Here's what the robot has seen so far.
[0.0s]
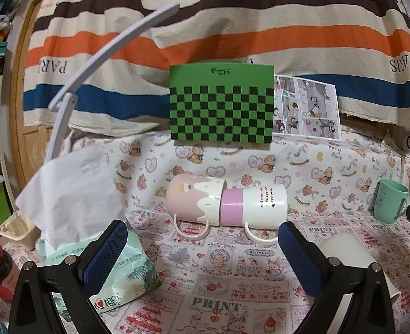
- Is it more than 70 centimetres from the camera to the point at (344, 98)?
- no
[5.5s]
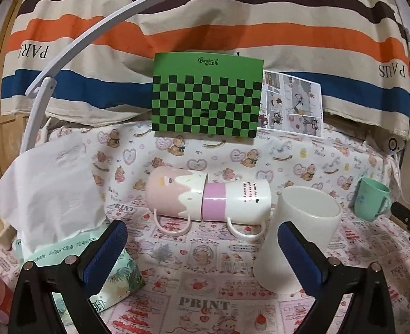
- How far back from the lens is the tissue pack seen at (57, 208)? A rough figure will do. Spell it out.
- eleven centimetres
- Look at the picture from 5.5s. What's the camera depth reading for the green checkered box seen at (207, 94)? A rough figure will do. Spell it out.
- twenty-six centimetres
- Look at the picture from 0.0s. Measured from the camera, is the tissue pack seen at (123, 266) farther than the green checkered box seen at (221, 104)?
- no
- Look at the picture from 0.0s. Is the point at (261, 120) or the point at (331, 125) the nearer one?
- the point at (261, 120)
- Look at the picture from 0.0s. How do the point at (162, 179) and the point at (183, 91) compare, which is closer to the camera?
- the point at (183, 91)
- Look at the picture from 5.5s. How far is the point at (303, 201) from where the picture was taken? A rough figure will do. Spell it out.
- fifteen centimetres
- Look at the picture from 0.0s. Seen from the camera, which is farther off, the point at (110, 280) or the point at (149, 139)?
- the point at (149, 139)
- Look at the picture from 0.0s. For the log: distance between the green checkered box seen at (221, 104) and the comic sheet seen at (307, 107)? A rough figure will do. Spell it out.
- twenty-five centimetres
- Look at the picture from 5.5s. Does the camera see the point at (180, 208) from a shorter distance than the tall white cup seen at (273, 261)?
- no
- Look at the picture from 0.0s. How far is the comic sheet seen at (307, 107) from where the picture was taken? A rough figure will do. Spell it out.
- thirty-seven centimetres
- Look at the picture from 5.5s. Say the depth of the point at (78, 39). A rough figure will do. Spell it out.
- twelve centimetres
